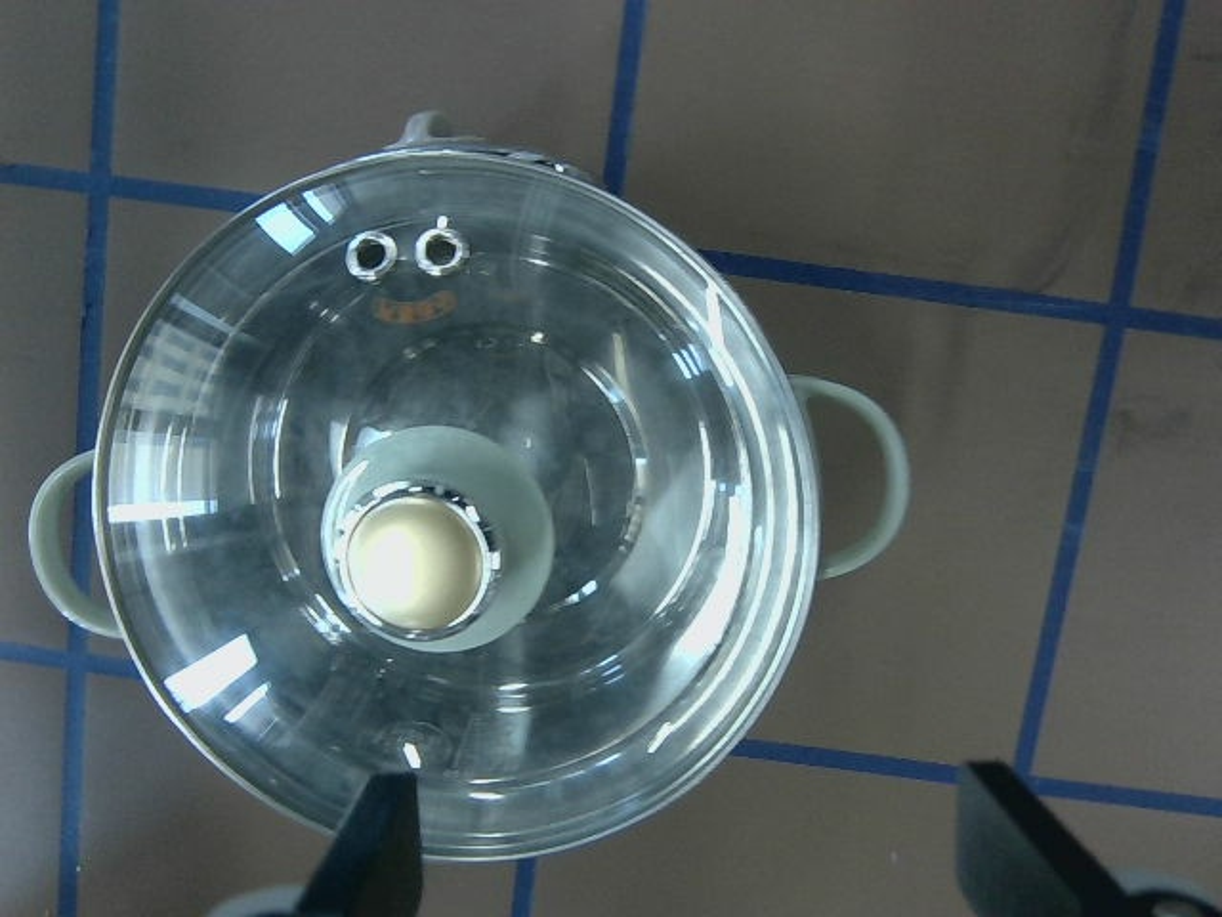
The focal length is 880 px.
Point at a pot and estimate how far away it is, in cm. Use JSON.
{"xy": [451, 463], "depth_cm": 26.0}
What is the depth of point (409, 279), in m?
0.316
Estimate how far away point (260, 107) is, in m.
0.414
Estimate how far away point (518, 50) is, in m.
0.408
